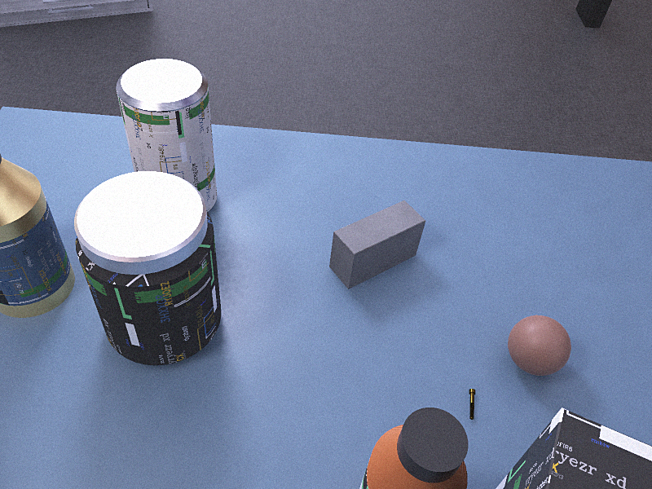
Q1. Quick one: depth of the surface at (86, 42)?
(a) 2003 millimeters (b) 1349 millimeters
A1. a

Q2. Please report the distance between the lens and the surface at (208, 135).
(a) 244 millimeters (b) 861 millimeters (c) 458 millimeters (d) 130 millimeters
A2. c

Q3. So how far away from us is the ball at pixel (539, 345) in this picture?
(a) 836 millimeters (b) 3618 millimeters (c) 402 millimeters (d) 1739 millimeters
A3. c

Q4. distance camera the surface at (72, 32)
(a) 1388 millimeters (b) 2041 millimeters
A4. b

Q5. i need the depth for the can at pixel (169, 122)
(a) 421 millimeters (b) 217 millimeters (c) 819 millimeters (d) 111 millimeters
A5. a

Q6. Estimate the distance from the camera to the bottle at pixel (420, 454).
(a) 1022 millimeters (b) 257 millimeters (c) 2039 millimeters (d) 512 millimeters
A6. b

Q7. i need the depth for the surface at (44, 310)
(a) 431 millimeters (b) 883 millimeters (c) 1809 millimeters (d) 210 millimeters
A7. a

